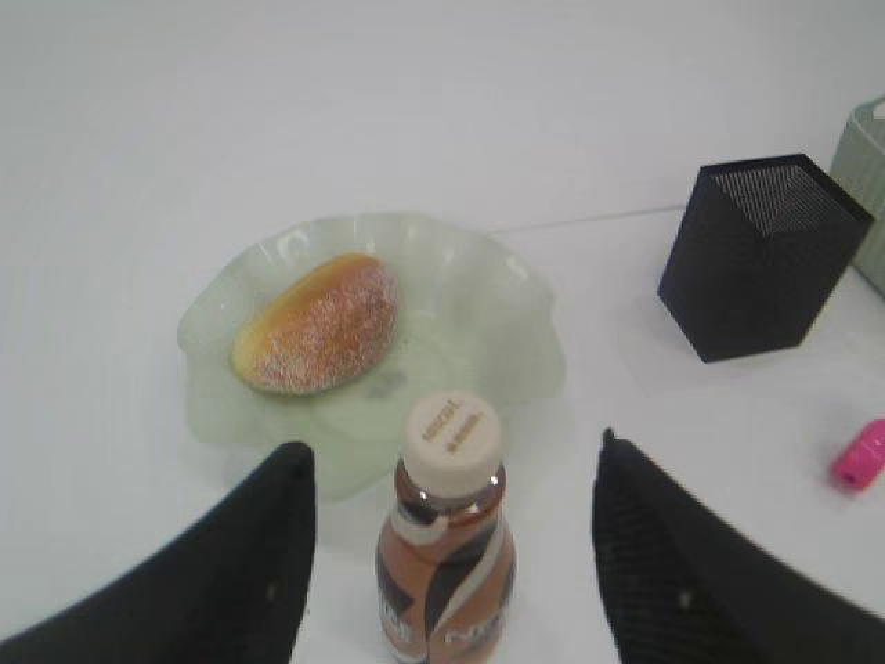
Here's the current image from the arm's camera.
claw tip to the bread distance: 10.7in.
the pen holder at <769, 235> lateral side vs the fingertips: Right.
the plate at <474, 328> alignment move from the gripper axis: Right: 0.6in, down: 3.8in.
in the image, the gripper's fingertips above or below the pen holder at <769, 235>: Below.
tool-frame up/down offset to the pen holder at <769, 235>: Down: 1.0in.
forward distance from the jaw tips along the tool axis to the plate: 12.1in.
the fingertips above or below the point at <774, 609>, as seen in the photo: Above.
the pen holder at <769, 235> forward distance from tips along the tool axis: 10.5in.
